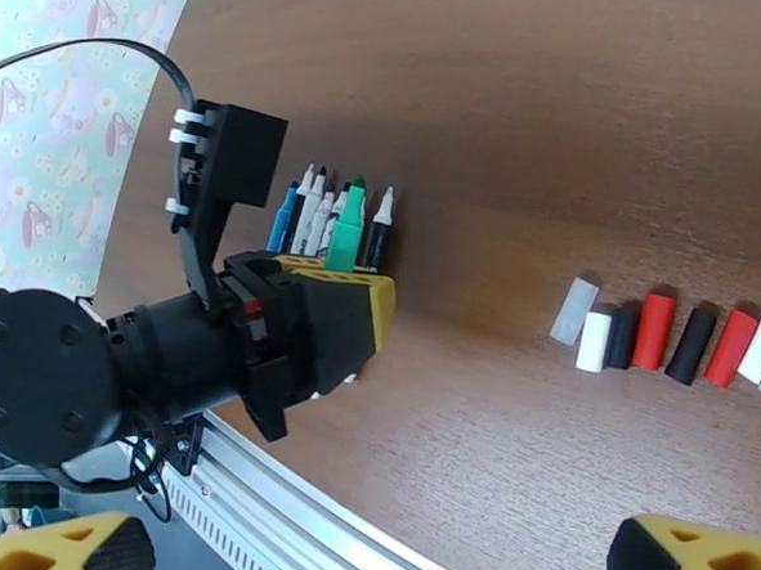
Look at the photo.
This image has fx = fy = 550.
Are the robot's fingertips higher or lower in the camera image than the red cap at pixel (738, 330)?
Lower
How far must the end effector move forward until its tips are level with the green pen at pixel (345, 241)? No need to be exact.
9in
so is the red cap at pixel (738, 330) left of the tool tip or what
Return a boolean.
False
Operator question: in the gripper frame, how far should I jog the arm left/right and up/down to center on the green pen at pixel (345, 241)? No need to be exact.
Left: 1in, down: 2in
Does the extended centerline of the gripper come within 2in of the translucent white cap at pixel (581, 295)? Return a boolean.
False
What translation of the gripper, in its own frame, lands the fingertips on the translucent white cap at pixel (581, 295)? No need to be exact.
Right: 4in, down: 2in, forward: 8in
